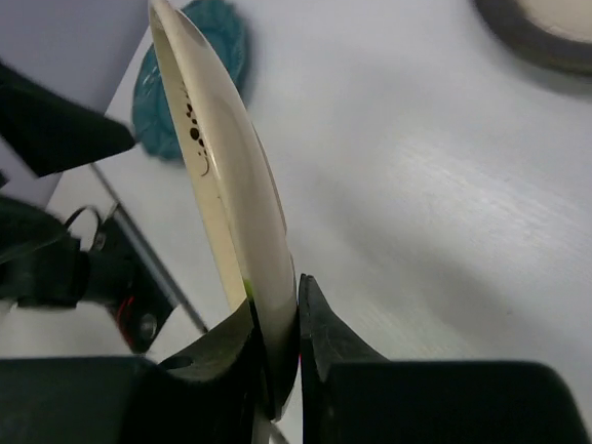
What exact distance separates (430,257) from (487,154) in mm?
83

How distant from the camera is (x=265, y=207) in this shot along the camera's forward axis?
0.12 m

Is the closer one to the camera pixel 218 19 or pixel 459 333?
pixel 459 333

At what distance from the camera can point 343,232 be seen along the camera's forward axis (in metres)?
0.34

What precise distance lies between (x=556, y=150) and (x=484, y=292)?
0.10 meters

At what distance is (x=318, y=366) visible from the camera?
6.9 cm

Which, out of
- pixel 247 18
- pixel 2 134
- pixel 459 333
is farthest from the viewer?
pixel 247 18

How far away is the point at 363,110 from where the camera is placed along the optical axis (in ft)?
1.15

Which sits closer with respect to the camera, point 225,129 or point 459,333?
point 225,129

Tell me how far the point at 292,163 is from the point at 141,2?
0.42 metres

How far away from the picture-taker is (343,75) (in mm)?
370

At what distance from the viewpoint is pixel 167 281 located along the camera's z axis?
466 millimetres

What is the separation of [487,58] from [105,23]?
54.4cm

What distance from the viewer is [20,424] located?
0.104 ft

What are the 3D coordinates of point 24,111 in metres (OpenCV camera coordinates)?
(-0.151, -0.062, 0.228)

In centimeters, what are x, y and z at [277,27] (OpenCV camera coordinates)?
(-2.0, -20.7, 43.5)

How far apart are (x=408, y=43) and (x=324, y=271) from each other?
20.1cm

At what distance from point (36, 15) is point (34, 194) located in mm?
273

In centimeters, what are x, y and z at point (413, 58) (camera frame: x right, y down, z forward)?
(9.6, -13.2, 32.9)

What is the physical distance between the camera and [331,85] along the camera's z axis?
376 millimetres

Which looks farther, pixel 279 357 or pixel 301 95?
pixel 301 95

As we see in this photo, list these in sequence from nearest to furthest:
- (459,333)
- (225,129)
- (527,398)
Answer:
(527,398) → (225,129) → (459,333)

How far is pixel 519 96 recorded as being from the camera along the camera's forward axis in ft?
0.90
